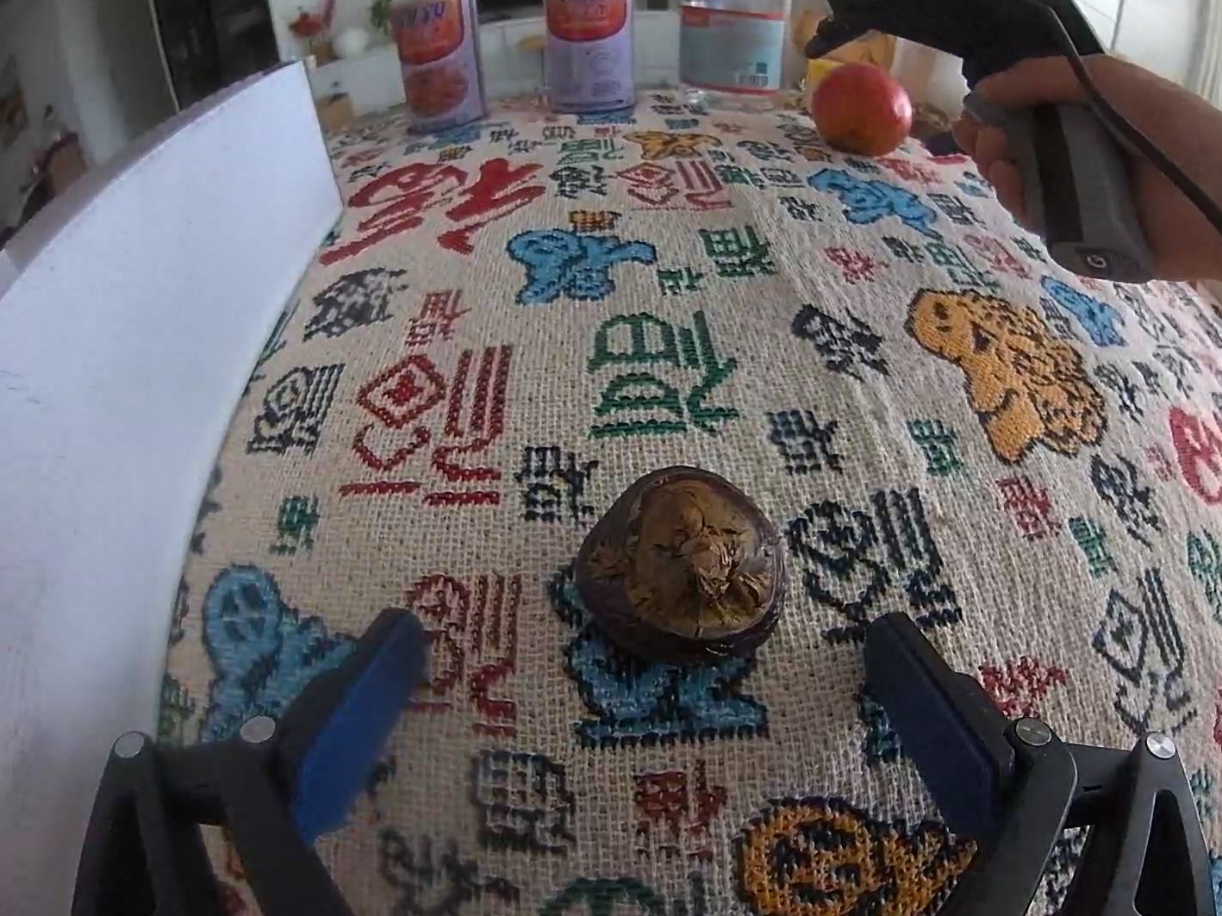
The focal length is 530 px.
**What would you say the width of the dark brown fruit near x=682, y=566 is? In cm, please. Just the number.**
4

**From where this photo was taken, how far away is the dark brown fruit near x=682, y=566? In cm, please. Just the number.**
9

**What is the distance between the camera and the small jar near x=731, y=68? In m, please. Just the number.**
0.31

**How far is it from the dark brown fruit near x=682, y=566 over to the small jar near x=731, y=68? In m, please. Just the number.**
0.38

